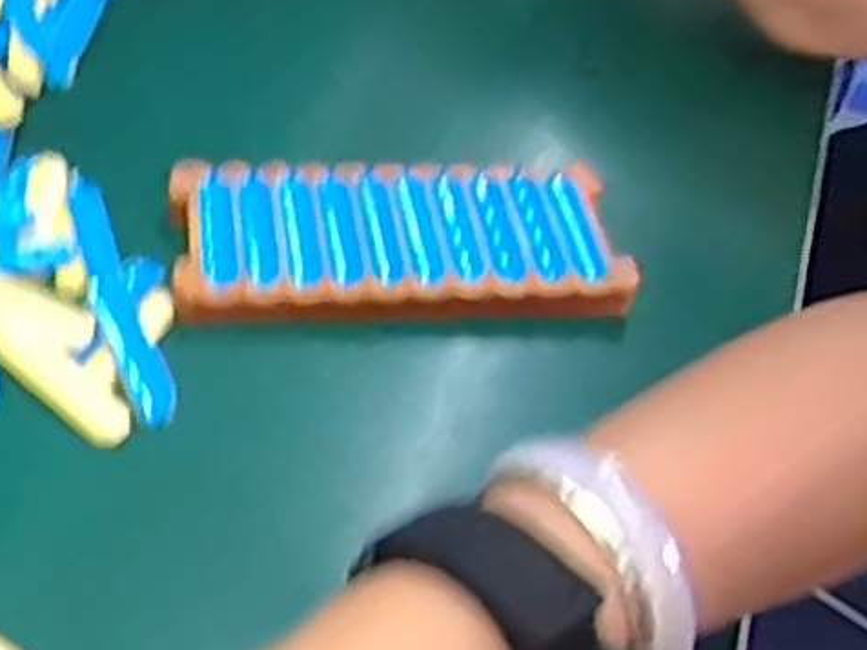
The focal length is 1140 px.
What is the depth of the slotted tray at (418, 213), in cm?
44.3
